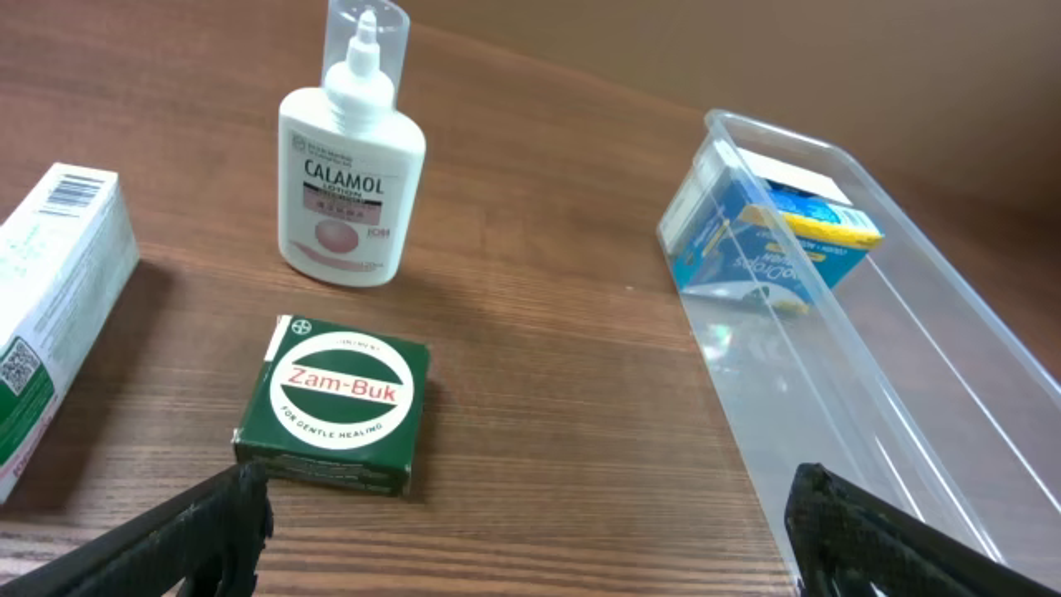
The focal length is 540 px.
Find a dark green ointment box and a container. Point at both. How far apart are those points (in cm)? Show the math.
Dark green ointment box: pixel (329, 425), depth: about 20.6 cm
Container: pixel (886, 387), depth: about 21.8 cm
Gap across the image: about 22.3 cm
Depth gap = 21.8 - 20.6 = 1.2 cm
Total distance = sqrt(gap across the image^2 + depth gap^2) = sqrt(22.3^2 + 1.2^2) = 22.3 cm
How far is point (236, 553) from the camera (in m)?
0.085
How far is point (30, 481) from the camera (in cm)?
18.5
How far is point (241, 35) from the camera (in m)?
0.418
